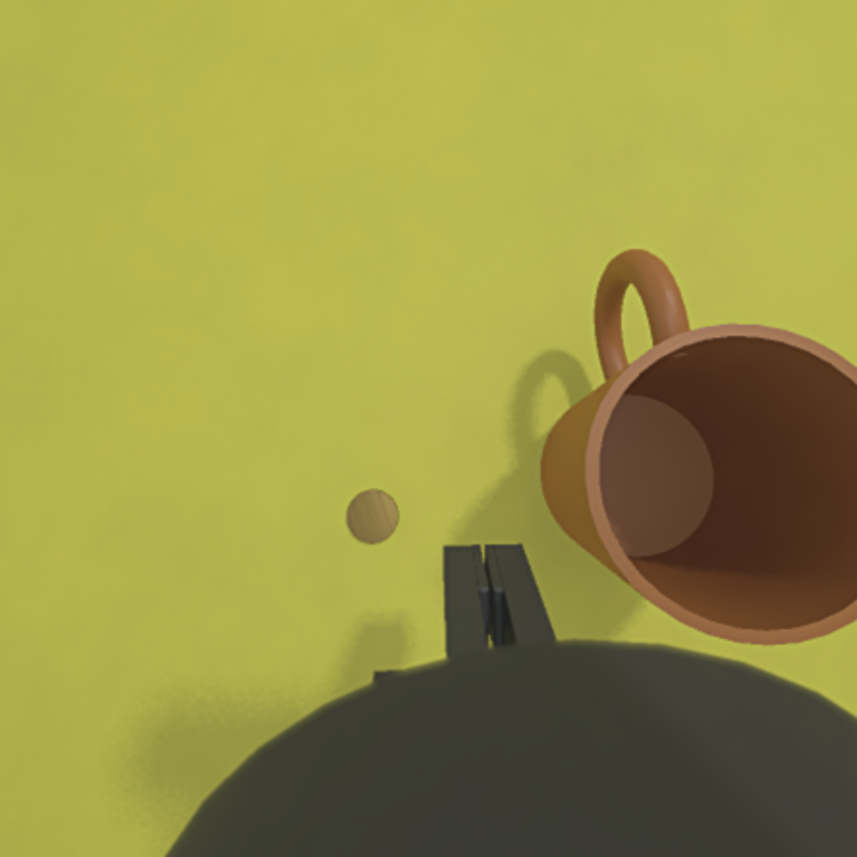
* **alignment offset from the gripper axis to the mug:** 99 mm to the right, 2 mm up
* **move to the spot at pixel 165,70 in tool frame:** 152 mm to the left, 183 mm up, 178 mm forward
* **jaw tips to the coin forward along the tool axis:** 90 mm
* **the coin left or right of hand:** left
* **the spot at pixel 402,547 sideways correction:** 25 mm to the left
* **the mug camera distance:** 184 mm
